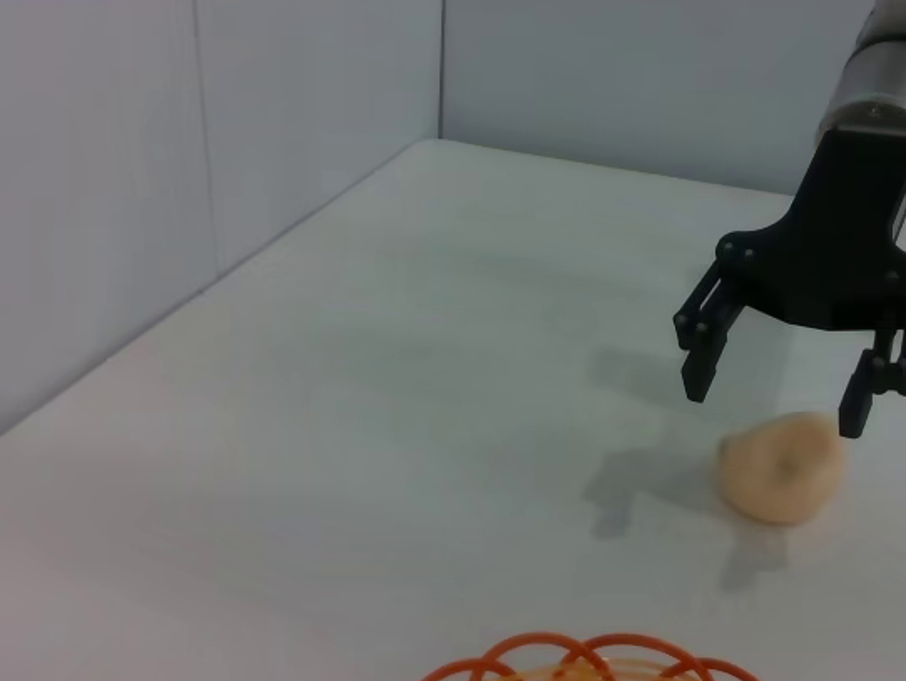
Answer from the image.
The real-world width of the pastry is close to 6cm.
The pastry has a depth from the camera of 51cm.
